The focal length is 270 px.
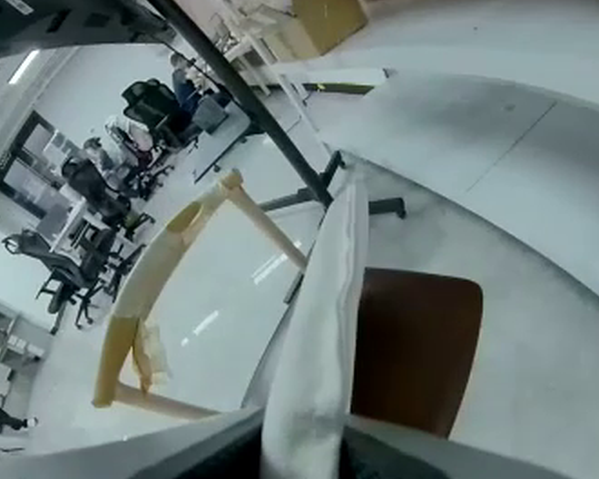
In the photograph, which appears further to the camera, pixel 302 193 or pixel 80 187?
pixel 80 187

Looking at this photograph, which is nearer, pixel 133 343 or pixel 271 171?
pixel 133 343

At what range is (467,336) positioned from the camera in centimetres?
32.3

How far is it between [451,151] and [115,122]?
13.263ft

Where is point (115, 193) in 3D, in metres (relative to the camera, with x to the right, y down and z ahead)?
(-2.028, -0.562, 2.721)

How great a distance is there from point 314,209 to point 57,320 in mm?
4695

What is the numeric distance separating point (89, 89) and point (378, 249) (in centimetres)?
477.2

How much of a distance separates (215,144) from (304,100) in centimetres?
199.5

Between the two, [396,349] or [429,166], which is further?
[429,166]

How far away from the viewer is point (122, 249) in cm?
275.1

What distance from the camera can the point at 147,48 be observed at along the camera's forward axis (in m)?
3.50

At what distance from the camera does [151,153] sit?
12.411 feet

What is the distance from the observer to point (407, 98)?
1222 mm

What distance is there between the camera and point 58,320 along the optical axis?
11.377 ft

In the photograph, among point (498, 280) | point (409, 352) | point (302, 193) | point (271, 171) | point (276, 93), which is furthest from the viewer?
point (276, 93)

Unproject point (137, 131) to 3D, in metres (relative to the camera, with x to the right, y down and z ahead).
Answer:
(-2.186, -1.522, 3.361)

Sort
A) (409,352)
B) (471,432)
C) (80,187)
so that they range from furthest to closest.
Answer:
(80,187), (471,432), (409,352)

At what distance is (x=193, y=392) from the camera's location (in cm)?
117.4

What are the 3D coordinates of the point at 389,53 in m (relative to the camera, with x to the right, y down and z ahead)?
(0.210, -0.449, 0.587)

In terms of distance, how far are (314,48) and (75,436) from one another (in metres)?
3.12

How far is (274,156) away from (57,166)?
13.358 ft

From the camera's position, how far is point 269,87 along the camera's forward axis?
11.074 ft

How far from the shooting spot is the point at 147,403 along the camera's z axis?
1.050 feet
